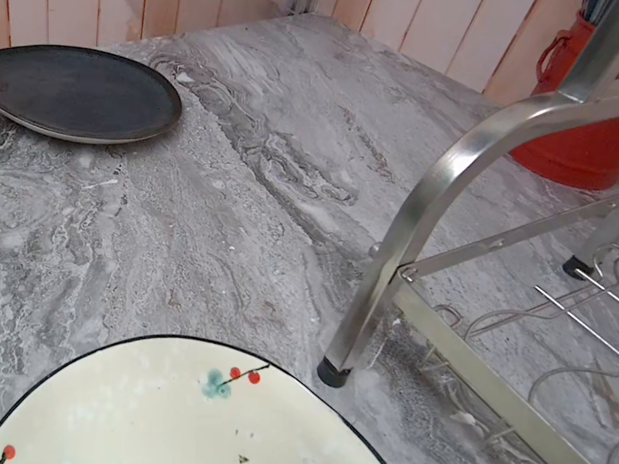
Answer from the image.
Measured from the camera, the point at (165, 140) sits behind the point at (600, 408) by 7.0 centimeters.
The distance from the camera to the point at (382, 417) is 30.6 centimeters.
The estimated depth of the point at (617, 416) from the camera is 36.7 centimeters.
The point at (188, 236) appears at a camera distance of 35.7 centimeters.
